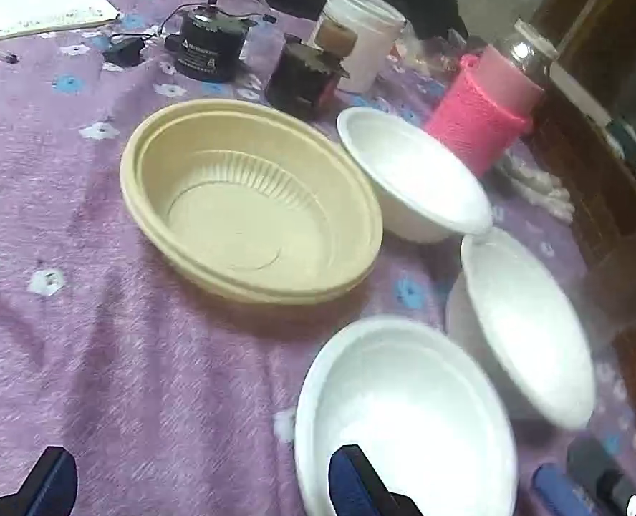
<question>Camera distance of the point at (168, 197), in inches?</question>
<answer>About 9.9 in.</answer>
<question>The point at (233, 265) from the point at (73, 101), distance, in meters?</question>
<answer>I'd say 0.184 m.</answer>
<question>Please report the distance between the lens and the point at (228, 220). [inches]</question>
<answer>Looks like 10.4 in.</answer>
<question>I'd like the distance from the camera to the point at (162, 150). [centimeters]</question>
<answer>Estimated at 23.5 cm.</answer>
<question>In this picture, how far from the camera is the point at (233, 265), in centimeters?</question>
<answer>Maybe 24.5 cm.</answer>
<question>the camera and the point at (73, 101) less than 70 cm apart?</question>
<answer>yes</answer>
